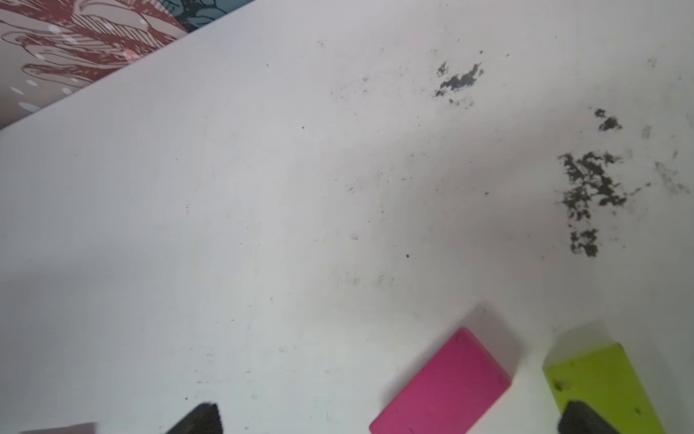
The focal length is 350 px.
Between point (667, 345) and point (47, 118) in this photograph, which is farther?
point (47, 118)

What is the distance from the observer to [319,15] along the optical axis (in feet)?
0.89

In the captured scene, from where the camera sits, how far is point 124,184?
33.1 centimetres

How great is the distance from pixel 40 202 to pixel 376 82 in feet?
1.22

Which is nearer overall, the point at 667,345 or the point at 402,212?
the point at 667,345

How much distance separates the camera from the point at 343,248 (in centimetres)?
20.4

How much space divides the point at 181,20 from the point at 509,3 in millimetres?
333

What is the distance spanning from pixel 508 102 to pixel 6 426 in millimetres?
434

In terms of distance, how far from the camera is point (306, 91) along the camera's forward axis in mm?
255

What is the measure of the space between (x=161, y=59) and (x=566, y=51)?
13.96 inches

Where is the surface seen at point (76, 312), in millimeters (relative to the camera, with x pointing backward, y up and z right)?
(-310, -72, -215)

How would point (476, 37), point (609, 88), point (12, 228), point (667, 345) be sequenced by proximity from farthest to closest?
point (12, 228) > point (476, 37) > point (609, 88) > point (667, 345)

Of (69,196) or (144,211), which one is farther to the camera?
(69,196)

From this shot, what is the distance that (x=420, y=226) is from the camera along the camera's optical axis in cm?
18.4

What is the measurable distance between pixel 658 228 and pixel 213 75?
326 mm

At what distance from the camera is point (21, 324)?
1.126 feet

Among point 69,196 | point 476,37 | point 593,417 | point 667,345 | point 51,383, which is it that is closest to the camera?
point 593,417

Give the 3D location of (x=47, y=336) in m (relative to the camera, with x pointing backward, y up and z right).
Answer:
(-0.319, -0.092, -0.243)

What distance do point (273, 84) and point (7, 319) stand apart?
0.32 meters

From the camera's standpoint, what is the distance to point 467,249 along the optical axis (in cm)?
16.8

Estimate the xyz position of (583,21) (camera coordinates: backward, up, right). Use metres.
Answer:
(-0.170, 0.097, 0.126)

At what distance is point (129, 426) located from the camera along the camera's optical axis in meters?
0.24

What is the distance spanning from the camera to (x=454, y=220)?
0.575 ft
